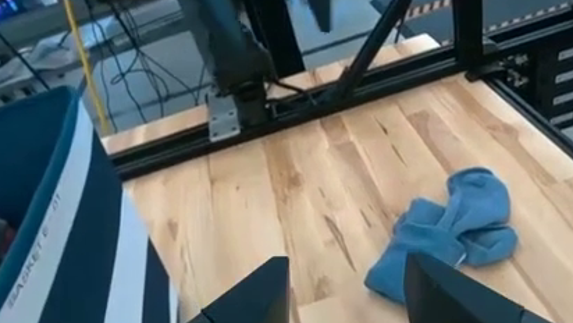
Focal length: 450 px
greater camera distance (pixel column 394, row 177, pixel column 207, row 322) ... pixel column 394, row 177
greater camera distance (pixel column 142, row 319, pixel column 263, row 188) ... pixel column 263, row 188
greater camera distance (pixel column 4, row 110, pixel column 308, row 212) ... pixel column 308, row 212
pixel column 96, row 170 z distance from camera ... 38 centimeters
measured distance pixel column 207, row 322 to pixel column 96, row 170 ... 35 centimeters
d(pixel column 142, row 319, pixel column 4, row 110) ... 22 centimeters
